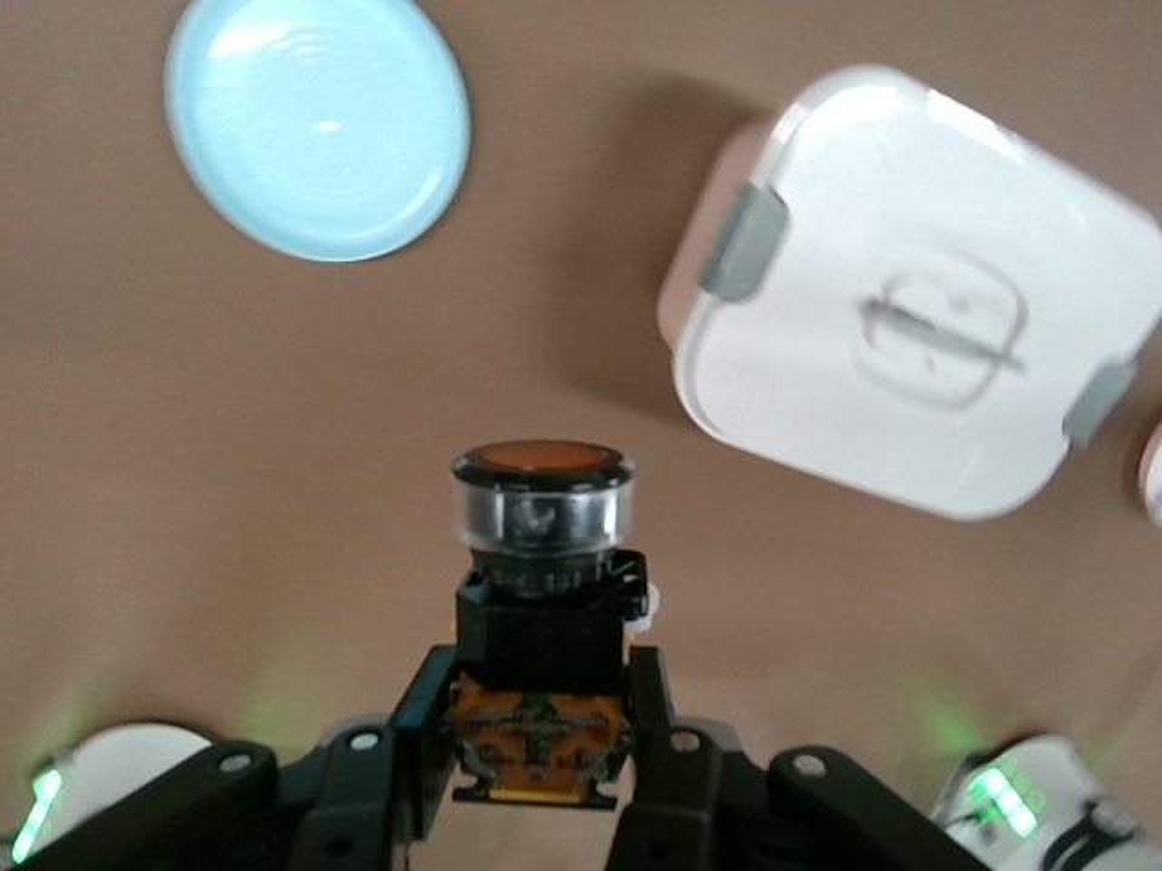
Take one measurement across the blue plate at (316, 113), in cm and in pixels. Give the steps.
Real size ≈ 19.1 cm
Opposite edges: (171, 130), (469, 130)
Apparent size = 469 - 171 = 298 px
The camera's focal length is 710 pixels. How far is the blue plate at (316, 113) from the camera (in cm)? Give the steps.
Depth = focal length · real size / apparent size = 710 · 19.1 / 298 = 45.5 cm
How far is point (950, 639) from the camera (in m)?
0.821
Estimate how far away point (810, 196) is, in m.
0.407
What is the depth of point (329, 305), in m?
0.533
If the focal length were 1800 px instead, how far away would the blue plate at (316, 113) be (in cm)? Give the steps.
Depth = focal length · real size / apparent size = 1800 · 19.1 / 298 = 115.4 cm
